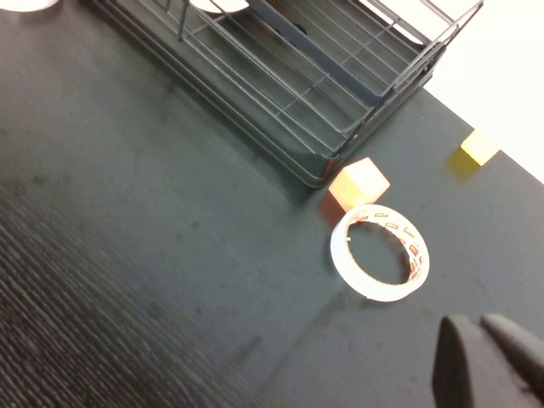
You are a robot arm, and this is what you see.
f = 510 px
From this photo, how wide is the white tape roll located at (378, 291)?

Approximately 0.094 m.

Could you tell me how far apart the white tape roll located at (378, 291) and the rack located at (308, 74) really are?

Approximately 0.266 m.

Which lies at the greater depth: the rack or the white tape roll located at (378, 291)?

The rack.

